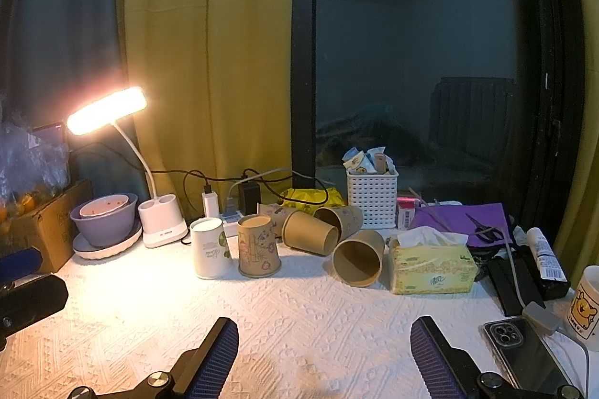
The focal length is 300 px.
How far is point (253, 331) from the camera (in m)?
0.347
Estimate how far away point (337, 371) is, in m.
0.291
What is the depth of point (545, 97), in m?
0.680
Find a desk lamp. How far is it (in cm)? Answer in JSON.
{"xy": [164, 225], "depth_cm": 56.9}
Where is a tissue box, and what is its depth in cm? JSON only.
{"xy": [419, 268], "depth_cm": 38.4}
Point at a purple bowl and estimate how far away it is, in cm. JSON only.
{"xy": [106, 229], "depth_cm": 47.0}
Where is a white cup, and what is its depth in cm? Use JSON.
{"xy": [212, 260], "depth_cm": 43.9}
